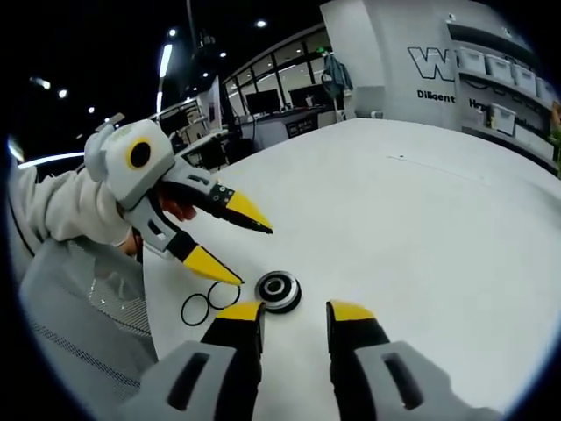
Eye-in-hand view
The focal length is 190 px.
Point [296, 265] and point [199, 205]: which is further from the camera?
point [296, 265]
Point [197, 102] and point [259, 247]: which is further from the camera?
point [197, 102]
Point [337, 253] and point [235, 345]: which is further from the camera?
point [337, 253]
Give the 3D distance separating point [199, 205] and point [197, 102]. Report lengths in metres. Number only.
5.818
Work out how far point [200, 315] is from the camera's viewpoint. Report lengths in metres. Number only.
0.167
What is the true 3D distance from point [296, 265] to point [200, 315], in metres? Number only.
0.125
